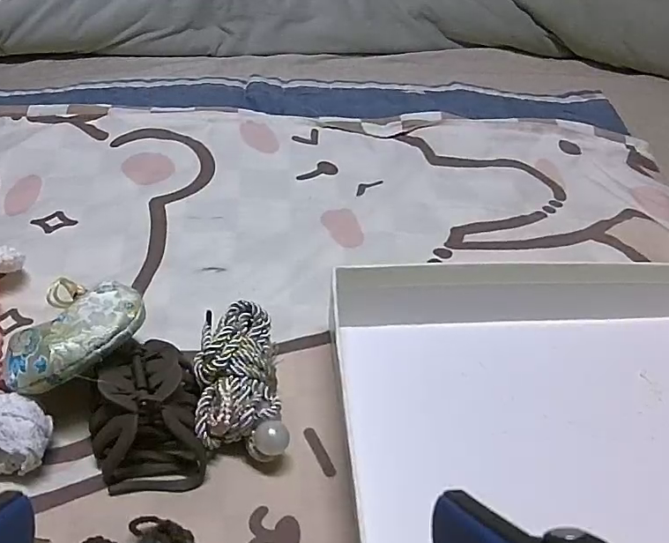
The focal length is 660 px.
depth of the pearl at pixel (x=269, y=439)
Measure in mm. Reply in plain English. The range from the camera to the pearl at pixel (x=269, y=439) is 329 mm.
between the empty white box at pixel (x=578, y=420) and point (x=22, y=58) which is further from camera
Reply in plain English. For the empty white box at pixel (x=578, y=420) versus point (x=22, y=58), the deeper object is point (x=22, y=58).
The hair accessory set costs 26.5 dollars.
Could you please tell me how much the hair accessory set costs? 26.5 dollars
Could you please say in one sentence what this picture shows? The picture shows a dark hair claw clip, a bundle of twisted cord with a pearl-like bead, a shiny floral fabric item and other small things beside a white open box on a patterned cloth.
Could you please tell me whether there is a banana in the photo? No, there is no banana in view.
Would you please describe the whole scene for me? Several small items, including a dark claw clip, a knotted bundle of twisted cord and a floral fabric piece, are gathered on the left side of a cloth printed with cartoon-like line drawings. A white open box sits on the right, and dark blue gripper parts show along the bottom edge. Pale greyish fabric runs across the back.
